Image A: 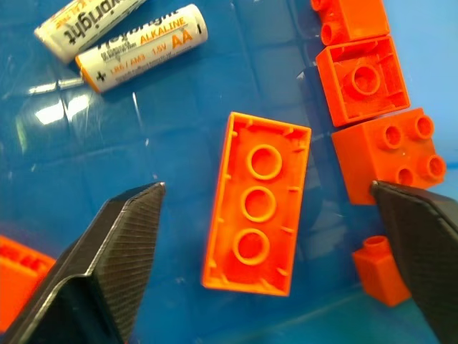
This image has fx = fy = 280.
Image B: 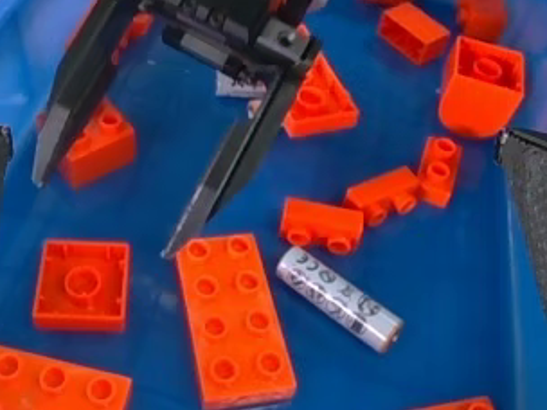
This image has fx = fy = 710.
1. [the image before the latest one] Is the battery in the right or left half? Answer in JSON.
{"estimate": "left"}
